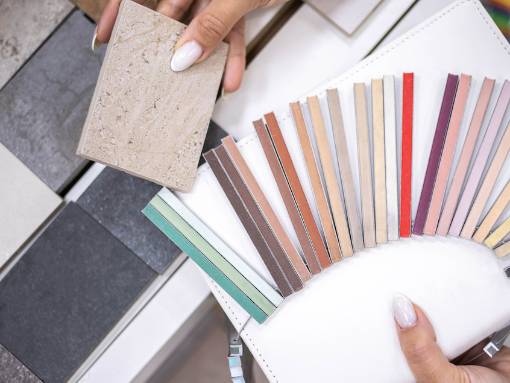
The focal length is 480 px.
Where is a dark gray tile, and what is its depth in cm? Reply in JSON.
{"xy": [63, 295], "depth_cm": 26.8}
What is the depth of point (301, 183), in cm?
24.9
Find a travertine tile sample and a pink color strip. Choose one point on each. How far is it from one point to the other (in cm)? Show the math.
Travertine tile sample: pixel (151, 101), depth: about 23.5 cm
Pink color strip: pixel (447, 155), depth: about 24.4 cm
Offset across the image: about 15.0 cm
Depth offset = 24.4 - 23.5 = 0.9 cm
Distance = sqrt(offset across the image^2 + depth offset^2) = sqrt(15.0^2 + 0.9^2) = 15.0 cm
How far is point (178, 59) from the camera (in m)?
0.23
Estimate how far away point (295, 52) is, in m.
0.28
